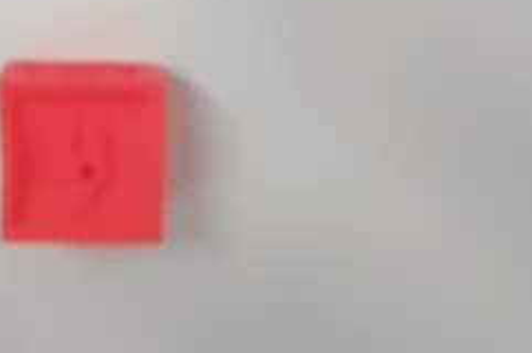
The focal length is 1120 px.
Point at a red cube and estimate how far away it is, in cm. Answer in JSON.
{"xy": [80, 124], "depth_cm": 35.9}
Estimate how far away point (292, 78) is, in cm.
40.3
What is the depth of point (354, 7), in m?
0.396
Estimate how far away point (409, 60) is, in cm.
40.1
